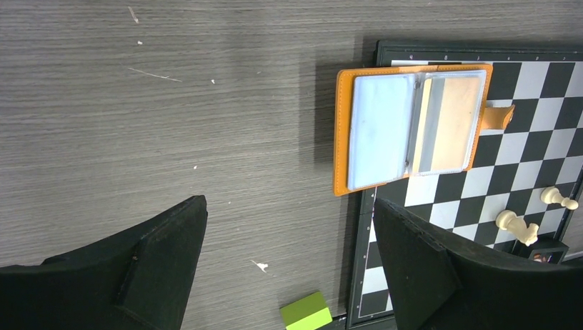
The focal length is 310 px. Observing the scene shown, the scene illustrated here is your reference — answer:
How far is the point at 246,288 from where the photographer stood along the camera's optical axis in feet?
1.066

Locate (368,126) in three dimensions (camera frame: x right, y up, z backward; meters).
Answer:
(0.063, 0.031, -0.253)

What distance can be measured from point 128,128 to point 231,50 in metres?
0.099

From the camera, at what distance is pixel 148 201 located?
0.859 ft

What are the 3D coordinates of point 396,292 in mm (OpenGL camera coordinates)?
(40, -48, -116)

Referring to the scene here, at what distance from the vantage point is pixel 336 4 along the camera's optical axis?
9.64 inches

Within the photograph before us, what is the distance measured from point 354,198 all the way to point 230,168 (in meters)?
0.132

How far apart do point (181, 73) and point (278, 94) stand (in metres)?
0.077

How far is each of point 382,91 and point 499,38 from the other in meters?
0.154

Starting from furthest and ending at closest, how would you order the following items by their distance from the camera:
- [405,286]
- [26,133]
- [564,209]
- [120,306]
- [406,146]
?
[564,209] > [406,146] > [26,133] > [405,286] > [120,306]

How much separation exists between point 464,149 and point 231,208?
0.741 feet

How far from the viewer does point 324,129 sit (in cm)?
28.1

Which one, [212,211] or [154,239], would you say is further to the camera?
[212,211]

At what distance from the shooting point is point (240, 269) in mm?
314

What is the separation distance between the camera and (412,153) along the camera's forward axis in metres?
0.278

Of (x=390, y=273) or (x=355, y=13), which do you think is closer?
(x=390, y=273)

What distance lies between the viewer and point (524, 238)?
0.331 meters

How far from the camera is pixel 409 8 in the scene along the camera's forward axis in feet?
0.859

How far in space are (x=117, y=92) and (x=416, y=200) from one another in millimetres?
285

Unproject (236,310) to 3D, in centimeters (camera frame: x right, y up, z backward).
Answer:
(-5.9, -15.6, -33.1)

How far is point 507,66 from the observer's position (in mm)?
286

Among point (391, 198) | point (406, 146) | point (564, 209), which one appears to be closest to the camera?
point (406, 146)

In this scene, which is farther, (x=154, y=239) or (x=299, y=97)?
(x=299, y=97)
